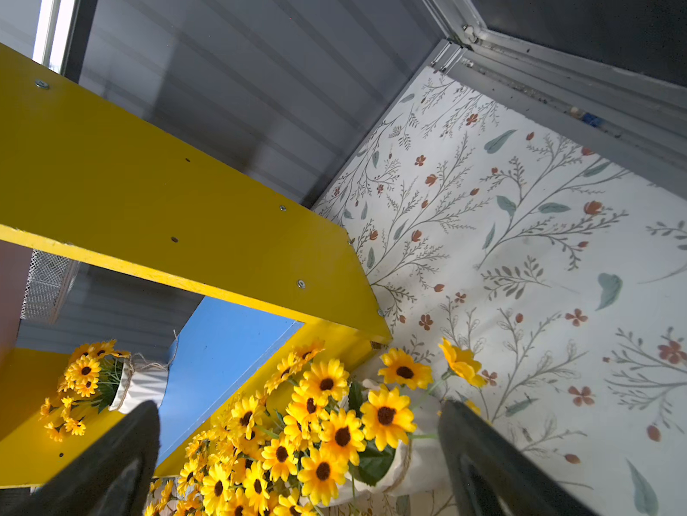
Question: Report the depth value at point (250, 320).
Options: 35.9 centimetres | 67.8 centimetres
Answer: 35.9 centimetres

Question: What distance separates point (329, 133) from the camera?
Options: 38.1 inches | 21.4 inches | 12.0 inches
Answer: 21.4 inches

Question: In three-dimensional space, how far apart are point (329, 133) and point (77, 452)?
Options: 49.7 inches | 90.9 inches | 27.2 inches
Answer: 27.2 inches

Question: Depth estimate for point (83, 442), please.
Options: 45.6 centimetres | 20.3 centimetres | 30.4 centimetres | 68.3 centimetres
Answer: 45.6 centimetres

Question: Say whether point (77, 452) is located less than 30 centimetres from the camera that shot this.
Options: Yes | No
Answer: No

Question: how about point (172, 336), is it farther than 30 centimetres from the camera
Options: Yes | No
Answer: Yes

